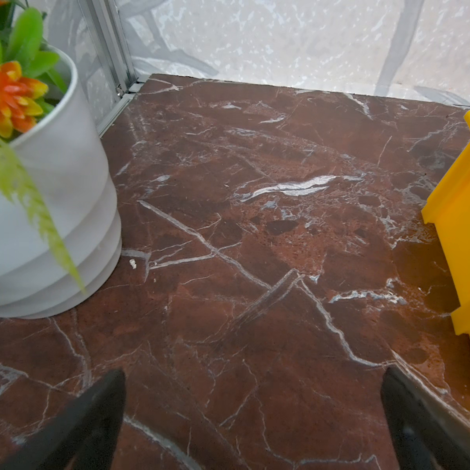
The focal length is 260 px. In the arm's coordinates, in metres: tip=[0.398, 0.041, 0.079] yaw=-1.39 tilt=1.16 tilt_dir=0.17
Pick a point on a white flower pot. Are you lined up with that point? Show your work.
White flower pot: pixel (0, 227)
Where the gripper would land if lowered straight down: (249, 417)
Gap right in the picture ≈ -0.100 m
Gap up in the picture ≈ 0.049 m
Picture right, in the arm's axes = (cos(yaw), sin(yaw)) = (cos(-1.39), sin(-1.39)) = (0.180, -0.984)
Picture up, in the arm's axes = (-sin(yaw), cos(yaw)) = (0.984, 0.180)
Move = gap right · picture right + gap up · picture up = -0.100 · (0.180, -0.984) + 0.049 · (0.984, 0.180) = (0.030, 0.107) m
Goal = tip + move = (0.398, 0.041) + (0.030, 0.107) = (0.428, 0.148) m
Distance to move = √(0.030² + 0.107²) = 0.111 m
Lined up (within 0.02 m)? 0.111 ≥ 0.02, so no
